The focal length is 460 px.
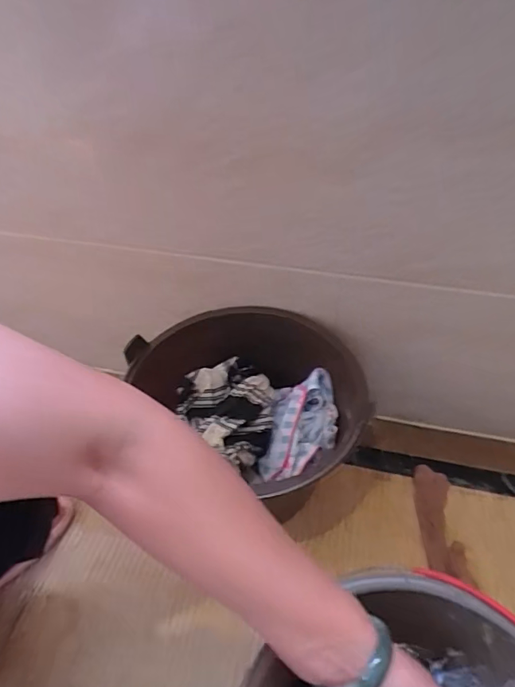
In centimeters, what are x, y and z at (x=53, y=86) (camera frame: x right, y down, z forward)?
(-19.6, -24.6, 43.7)

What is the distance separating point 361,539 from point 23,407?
0.454 meters

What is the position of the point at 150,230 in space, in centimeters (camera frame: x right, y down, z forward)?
(-13.3, -14.0, 56.9)

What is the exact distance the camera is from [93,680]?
45.7 cm

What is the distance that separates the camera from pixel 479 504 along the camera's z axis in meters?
0.570

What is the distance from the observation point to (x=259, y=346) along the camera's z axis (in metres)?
0.628

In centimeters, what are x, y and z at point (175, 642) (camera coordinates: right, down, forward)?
(-8.5, 31.0, 47.4)

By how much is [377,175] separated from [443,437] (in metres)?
0.401

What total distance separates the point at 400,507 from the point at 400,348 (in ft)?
0.656

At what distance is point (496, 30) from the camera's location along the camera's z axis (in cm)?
31.8

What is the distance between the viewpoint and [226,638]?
0.472 meters

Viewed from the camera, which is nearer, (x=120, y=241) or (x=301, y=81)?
(x=301, y=81)

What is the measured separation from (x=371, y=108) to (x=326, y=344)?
0.925 ft

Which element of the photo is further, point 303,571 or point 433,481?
point 433,481

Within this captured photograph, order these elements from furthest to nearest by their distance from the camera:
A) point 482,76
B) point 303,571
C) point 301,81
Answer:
point 301,81 > point 482,76 > point 303,571

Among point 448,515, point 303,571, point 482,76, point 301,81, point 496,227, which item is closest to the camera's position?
point 303,571

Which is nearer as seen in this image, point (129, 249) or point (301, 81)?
point (301, 81)

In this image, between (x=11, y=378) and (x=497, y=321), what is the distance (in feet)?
1.645

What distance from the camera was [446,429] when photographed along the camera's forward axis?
26.27 inches

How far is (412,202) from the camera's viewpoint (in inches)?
18.13

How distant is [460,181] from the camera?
0.429 m

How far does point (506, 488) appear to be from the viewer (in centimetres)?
59.1

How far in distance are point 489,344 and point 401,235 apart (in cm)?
18.6
